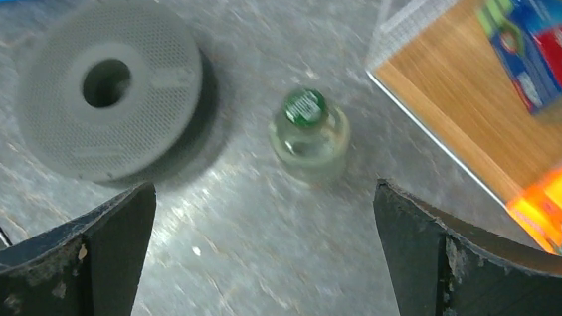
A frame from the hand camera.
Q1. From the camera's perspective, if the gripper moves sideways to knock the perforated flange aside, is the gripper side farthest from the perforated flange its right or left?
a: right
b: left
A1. a: right

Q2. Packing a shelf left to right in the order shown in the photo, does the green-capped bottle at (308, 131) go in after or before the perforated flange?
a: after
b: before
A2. a: after

